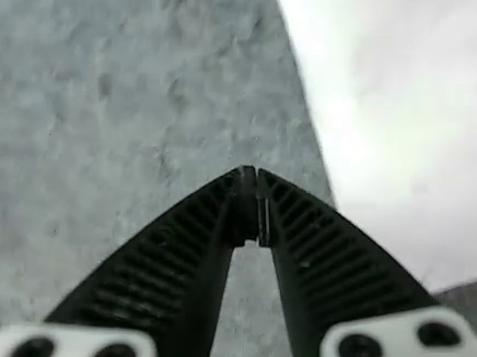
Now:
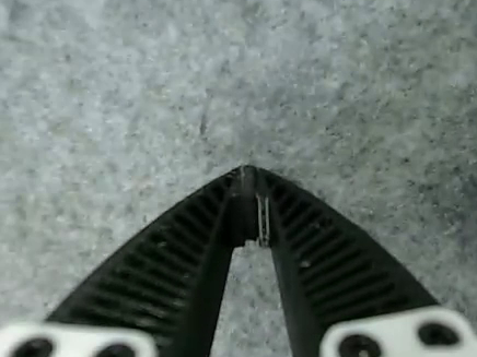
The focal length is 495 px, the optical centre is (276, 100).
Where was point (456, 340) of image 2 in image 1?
on the gripper
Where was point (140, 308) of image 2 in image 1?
on the gripper
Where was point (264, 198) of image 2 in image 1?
on the gripper
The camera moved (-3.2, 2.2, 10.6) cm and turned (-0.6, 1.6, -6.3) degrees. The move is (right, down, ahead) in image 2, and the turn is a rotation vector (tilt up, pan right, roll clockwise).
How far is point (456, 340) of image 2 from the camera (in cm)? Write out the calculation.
In image 1: it moves with the camera, so can't triangulate
Estimated depth ~ 7.5 cm
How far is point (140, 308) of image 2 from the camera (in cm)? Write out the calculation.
In image 1: it moves with the camera, so can't triangulate
Estimated depth ~ 8.3 cm
